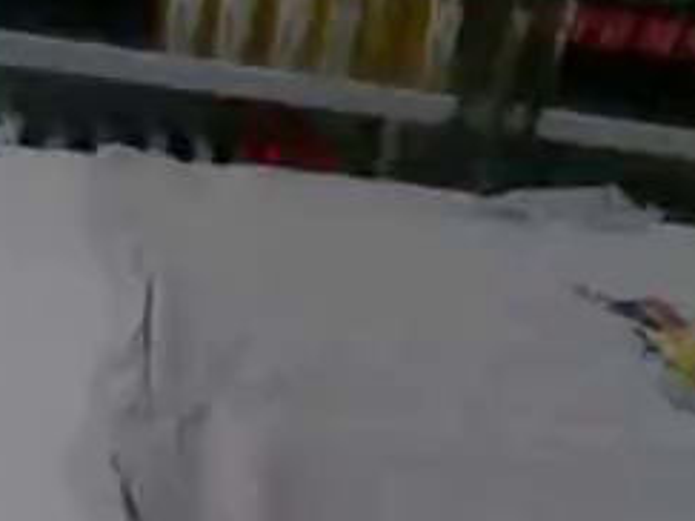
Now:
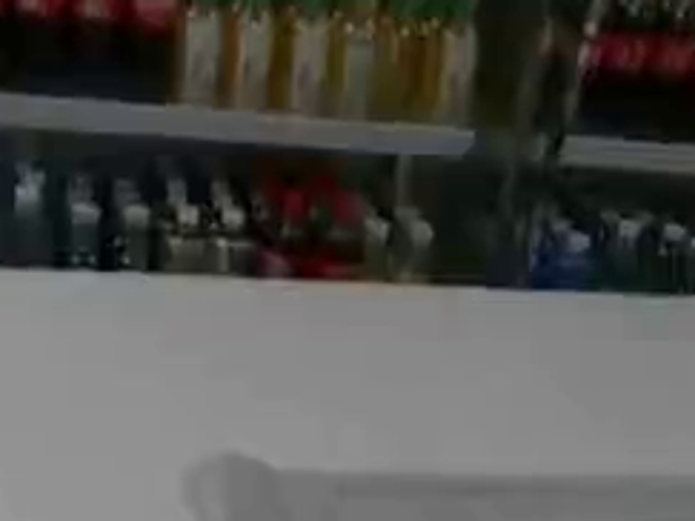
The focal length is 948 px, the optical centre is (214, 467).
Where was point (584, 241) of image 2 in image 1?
hidden
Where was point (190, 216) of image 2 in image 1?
hidden
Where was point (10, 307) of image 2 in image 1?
out of view
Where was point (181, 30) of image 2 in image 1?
out of view
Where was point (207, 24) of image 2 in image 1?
out of view
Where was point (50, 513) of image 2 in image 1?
out of view
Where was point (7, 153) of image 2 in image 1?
out of view
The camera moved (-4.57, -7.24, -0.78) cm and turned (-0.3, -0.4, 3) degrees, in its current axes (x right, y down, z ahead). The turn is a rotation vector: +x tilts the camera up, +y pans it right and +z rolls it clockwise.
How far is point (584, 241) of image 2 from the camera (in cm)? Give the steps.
In image 1: hidden, so can't triangulate
Estimated depth: about 146.0 cm
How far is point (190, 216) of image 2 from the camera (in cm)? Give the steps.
In image 1: hidden, so can't triangulate
Estimated depth: about 135.0 cm
